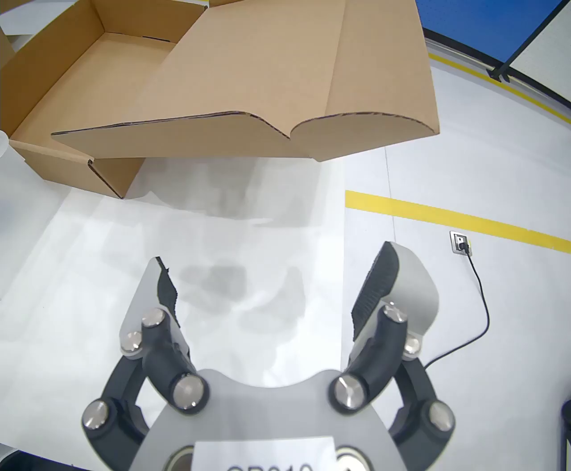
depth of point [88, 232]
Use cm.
About 23.1 cm from the camera.
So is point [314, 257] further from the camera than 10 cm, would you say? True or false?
true
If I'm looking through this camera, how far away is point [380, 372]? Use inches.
About 2.5 in.
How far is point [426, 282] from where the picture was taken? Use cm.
The depth is 8.1 cm.
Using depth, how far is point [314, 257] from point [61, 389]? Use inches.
Roughly 11.0 in in a straight line.
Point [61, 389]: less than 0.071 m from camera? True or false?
false
